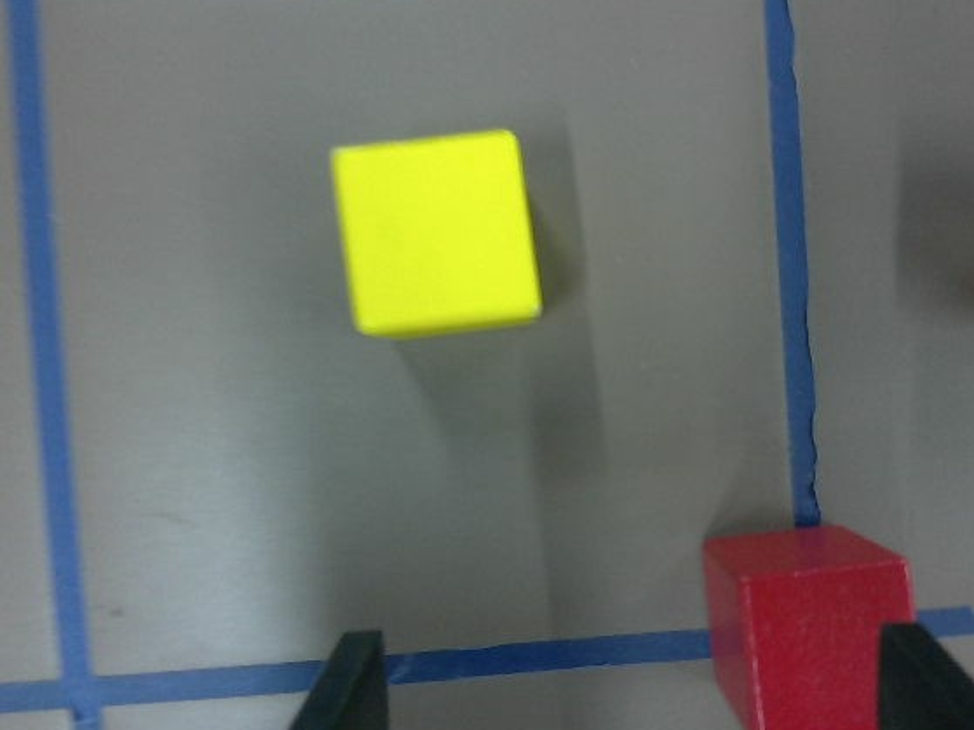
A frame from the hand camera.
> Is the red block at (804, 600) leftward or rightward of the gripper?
Right.
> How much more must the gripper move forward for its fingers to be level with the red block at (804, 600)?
2.4 inches.
